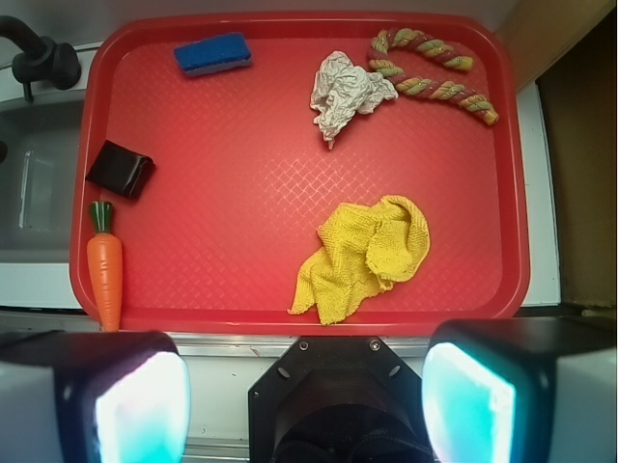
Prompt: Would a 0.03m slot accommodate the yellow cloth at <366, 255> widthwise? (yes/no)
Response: No

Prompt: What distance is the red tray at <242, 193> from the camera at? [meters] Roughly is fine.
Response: 0.29

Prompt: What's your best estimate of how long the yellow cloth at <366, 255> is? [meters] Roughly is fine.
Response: 0.12

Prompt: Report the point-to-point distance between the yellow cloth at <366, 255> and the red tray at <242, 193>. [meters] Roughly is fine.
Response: 0.12

